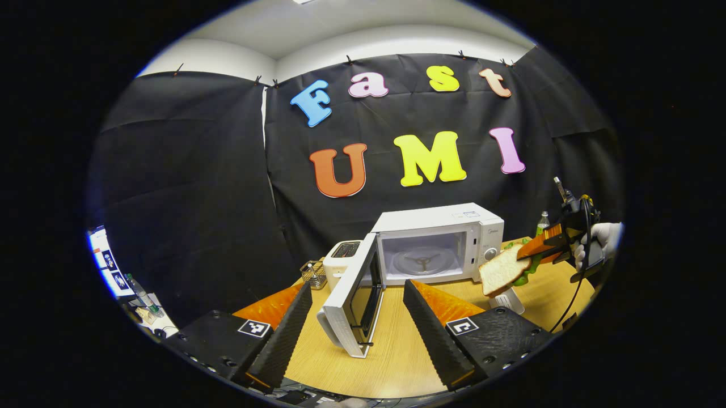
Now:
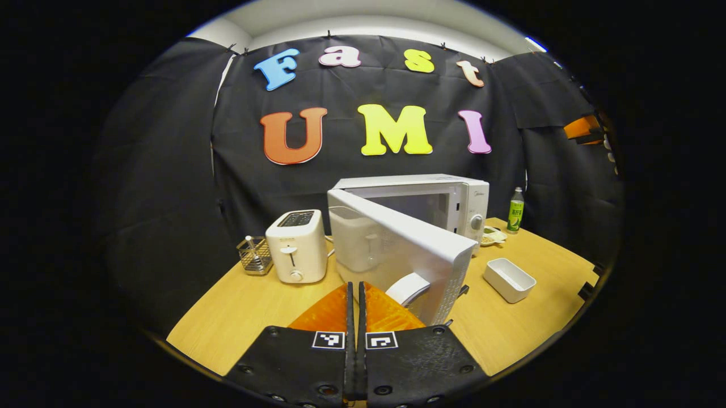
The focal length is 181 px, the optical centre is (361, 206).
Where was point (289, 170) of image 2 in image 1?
[340, 202]
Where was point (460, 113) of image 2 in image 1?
[492, 132]
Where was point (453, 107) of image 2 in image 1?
[484, 126]
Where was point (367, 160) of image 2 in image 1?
[407, 190]
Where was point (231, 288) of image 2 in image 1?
hidden
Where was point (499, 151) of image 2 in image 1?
[534, 166]
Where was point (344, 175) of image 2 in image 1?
[386, 208]
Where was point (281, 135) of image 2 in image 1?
[329, 171]
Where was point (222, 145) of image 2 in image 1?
[279, 181]
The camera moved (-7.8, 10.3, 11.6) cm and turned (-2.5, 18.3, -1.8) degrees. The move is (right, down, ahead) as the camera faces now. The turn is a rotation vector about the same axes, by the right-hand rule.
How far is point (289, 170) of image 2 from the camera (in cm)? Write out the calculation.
In image 1: (340, 202)
Lens distortion: too large to triangulate
Depth: about 70.6 cm
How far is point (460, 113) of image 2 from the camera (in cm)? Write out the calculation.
In image 1: (492, 132)
Lens distortion: too large to triangulate
Depth: about 74.3 cm
